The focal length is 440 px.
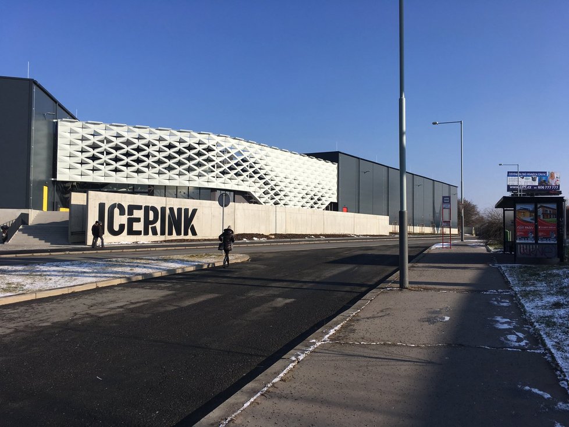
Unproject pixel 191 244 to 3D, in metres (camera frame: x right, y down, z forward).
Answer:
(-6.14, 2.05, 28.86)

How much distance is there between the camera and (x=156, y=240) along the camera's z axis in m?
31.3

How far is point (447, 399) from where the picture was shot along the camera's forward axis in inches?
164

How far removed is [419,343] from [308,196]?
60527 millimetres

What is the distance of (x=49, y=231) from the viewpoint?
99.0ft

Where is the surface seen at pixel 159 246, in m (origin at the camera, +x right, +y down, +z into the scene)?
(-7.72, 2.02, 27.02)

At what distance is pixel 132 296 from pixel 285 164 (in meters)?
53.2

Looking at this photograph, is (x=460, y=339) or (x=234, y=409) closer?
(x=234, y=409)

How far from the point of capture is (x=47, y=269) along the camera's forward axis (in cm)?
1302

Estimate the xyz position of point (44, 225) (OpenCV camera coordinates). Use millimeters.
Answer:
(-17442, 867, 31906)

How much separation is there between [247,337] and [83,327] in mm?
2791

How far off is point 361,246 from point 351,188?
45994 millimetres

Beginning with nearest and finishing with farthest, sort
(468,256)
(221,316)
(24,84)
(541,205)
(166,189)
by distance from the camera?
(221,316) → (541,205) → (468,256) → (24,84) → (166,189)

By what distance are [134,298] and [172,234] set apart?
23485 mm

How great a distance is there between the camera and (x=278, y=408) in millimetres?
3973

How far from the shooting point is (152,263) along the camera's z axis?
15648 mm

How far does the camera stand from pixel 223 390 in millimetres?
4621

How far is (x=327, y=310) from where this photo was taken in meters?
8.66

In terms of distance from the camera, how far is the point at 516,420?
3719 mm

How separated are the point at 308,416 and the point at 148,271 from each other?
10.7 m

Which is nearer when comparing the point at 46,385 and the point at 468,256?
the point at 46,385

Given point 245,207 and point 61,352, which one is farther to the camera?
point 245,207

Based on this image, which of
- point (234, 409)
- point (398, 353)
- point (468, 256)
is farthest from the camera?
point (468, 256)
